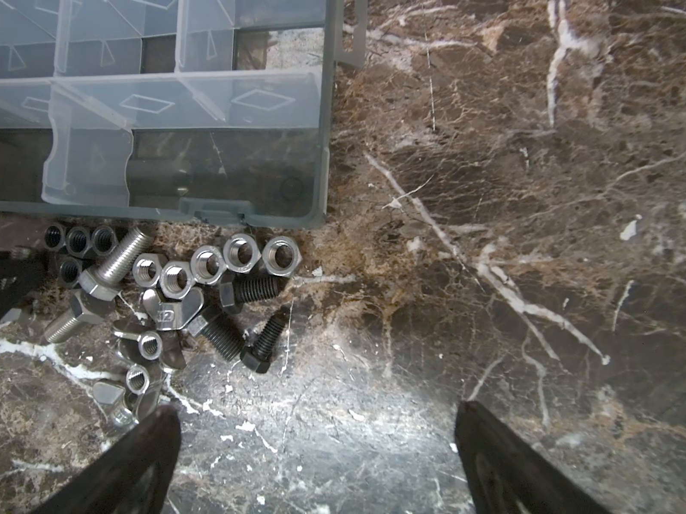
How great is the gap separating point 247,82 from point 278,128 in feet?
0.162

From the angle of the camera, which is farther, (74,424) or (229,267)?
(74,424)

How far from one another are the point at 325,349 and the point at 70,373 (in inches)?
7.66

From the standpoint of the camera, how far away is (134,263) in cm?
18.8

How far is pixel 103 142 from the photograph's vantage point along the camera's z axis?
0.172 meters

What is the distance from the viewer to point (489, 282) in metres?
0.176

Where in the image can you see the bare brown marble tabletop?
[532, 223]

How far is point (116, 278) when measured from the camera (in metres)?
0.186

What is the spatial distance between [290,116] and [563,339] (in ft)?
0.643

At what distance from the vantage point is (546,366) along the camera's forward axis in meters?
0.172

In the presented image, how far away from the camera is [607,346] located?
0.170m

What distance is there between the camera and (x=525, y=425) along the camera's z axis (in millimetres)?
173

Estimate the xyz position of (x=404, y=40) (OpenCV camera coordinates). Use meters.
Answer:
(0.038, -0.128, 0.185)

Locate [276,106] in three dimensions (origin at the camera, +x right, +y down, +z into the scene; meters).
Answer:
(-0.038, -0.080, 0.161)

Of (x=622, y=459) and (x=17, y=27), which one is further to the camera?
(x=17, y=27)

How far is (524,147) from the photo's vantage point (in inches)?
6.96

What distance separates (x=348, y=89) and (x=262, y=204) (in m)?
0.089

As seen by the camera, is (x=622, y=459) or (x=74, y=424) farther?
(x=74, y=424)
